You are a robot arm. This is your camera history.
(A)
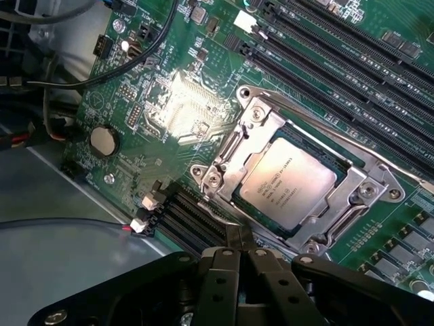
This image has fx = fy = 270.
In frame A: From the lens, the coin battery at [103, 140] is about 18.2 centimeters away.
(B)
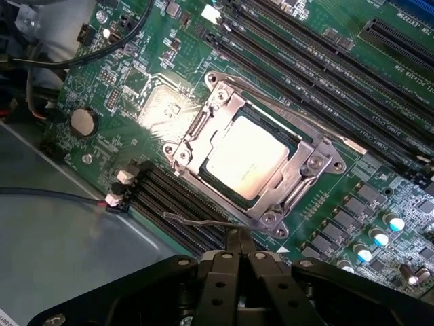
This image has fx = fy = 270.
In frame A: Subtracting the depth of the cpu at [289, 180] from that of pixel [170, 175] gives 3.3 centimeters.
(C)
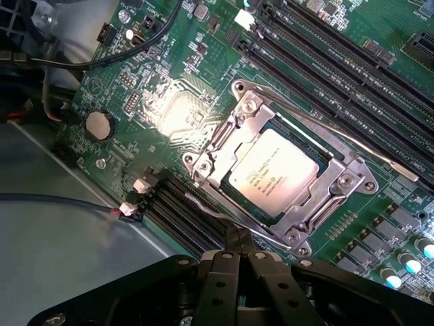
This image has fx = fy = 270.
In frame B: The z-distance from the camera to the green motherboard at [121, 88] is 18.8 centimeters.
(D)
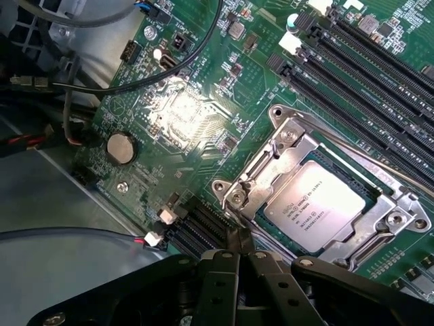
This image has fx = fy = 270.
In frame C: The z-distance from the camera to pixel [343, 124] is 14.6 centimeters.
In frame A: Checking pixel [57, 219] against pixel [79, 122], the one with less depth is pixel [57, 219].
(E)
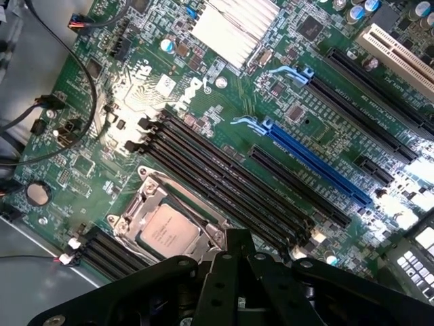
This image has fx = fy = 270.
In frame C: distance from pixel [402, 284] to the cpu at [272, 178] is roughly 10.0 centimeters
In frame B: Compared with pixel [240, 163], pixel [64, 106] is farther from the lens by 3.6 centimeters.
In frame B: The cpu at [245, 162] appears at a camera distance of 16.6 centimeters.
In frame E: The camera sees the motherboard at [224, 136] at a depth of 20.0 centimeters.
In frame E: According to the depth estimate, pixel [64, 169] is 22.9 centimeters from the camera.
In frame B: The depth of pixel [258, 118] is 16.4 centimeters.
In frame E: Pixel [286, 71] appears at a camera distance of 17.4 centimeters.
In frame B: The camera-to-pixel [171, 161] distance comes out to 18.4 centimeters.
